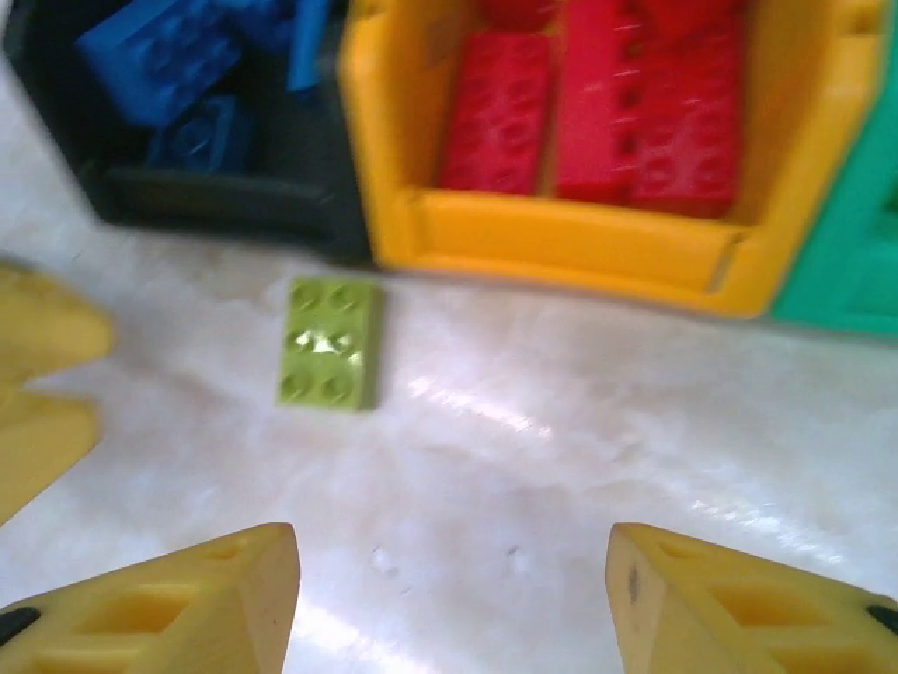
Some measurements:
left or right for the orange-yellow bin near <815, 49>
Right
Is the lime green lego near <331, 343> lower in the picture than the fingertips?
No
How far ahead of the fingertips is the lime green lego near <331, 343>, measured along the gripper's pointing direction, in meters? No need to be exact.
0.11 meters
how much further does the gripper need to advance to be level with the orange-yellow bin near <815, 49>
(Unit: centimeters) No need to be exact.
7 centimeters
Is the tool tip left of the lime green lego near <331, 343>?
No
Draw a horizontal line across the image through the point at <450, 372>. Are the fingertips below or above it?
Below
